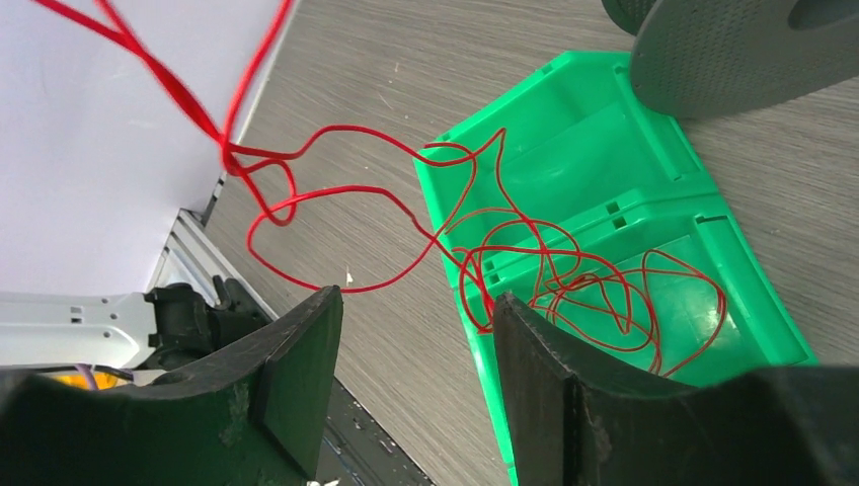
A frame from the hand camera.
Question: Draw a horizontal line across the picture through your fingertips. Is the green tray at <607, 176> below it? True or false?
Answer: False

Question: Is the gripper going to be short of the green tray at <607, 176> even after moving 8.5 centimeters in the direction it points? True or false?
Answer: True

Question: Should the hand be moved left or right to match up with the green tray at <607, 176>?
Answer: Right

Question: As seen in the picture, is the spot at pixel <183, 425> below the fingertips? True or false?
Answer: True

